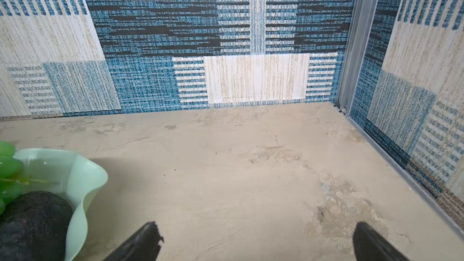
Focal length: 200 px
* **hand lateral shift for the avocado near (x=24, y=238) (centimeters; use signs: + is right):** -20
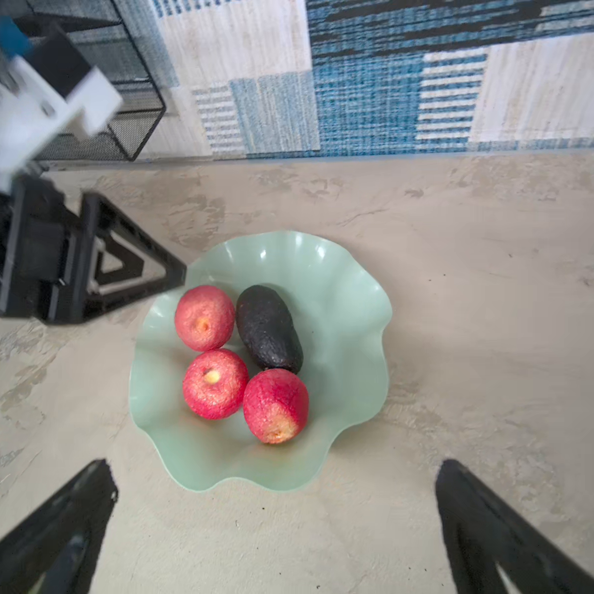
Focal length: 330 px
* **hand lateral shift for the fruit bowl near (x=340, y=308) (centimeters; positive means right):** 7
